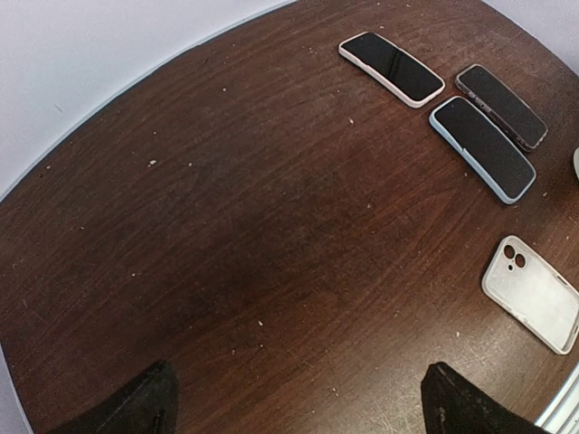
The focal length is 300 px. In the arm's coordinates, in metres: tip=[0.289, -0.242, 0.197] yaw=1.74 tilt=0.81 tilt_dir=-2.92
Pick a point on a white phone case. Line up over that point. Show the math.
White phone case: pixel (531, 291)
Going straight down, the gripper lands at: (311, 358)
Error right in the picture ≈ 0.246 m
Error up in the picture ≈ 0.047 m
Picture right, in the arm's axes = (cos(yaw), sin(yaw)) = (cos(1.74), sin(1.74)) = (-0.168, 0.986)
Picture up, in the arm's axes = (-sin(yaw), cos(yaw)) = (-0.986, -0.168)
Move = error right × picture right + error up × picture up = 0.246 × (-0.168, 0.986) + 0.047 × (-0.986, -0.168) = (-0.088, 0.235) m
New position = tip + move = (0.289, -0.242) + (-0.088, 0.235) = (0.201, -0.007) m
Length of the move = √((-0.088)² + 0.235²) = 0.251 m
Lined up before the move (within 0.02 m)? 0.251 ≥ 0.02, so no
